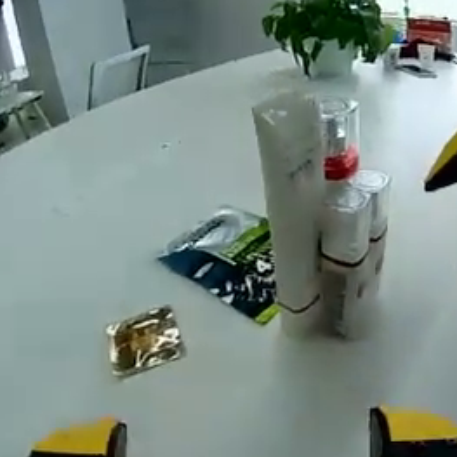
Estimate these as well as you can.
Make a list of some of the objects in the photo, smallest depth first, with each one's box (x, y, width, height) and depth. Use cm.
- white squeeze tube: [252, 94, 73, 241]; 19.1 cm
- white bottle: [320, 186, 52, 153]; 21.4 cm
- white bottle: [349, 170, 42, 129]; 23.1 cm
- gold foil packet: [106, 306, 78, 71]; 30.4 cm
- white chair: [87, 45, 64, 64]; 119.9 cm
- red box: [407, 17, 45, 35]; 125.8 cm

